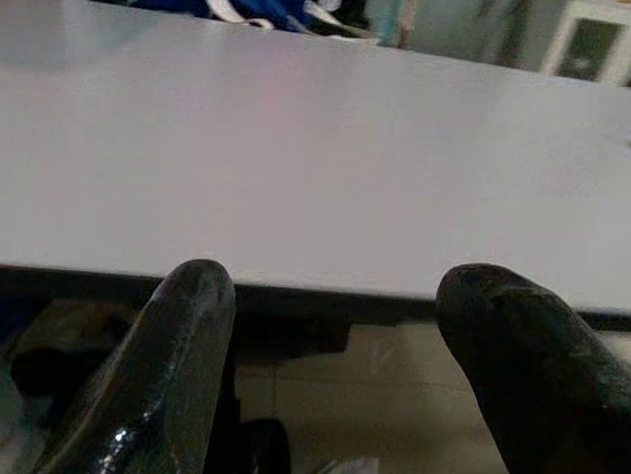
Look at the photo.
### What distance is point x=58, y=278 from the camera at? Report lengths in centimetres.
18.2 centimetres

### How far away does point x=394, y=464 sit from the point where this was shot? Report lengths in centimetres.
87.5 centimetres

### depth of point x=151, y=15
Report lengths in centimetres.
72.3 centimetres

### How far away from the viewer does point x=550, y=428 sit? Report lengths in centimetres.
6.5 centimetres

